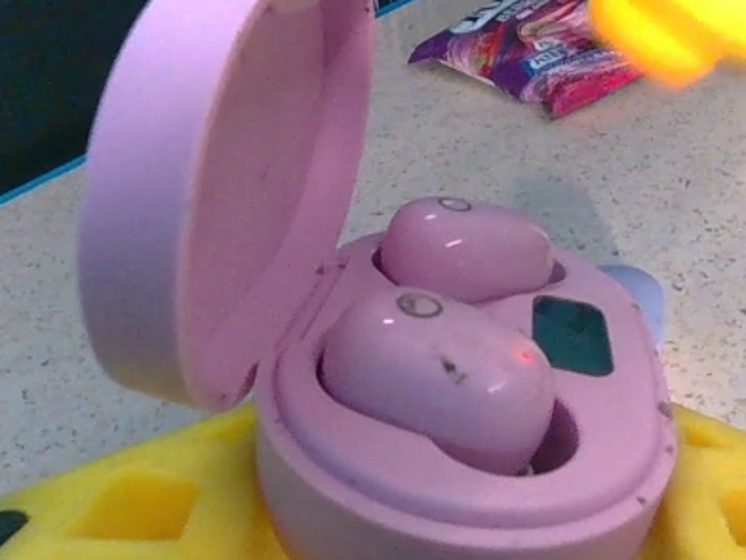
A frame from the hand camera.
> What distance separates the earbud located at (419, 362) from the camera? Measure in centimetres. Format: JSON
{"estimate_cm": 6.1}
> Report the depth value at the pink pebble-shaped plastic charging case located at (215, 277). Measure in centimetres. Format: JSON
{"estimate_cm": 6.9}
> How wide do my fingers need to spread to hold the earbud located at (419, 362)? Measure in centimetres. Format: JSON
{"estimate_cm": 1.2}
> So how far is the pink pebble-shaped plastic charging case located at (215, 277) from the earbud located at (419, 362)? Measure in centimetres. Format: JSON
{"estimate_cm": 2.2}
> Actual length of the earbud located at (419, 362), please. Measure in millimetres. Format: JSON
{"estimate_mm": 20}
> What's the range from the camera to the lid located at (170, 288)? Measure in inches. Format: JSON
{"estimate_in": 2.0}
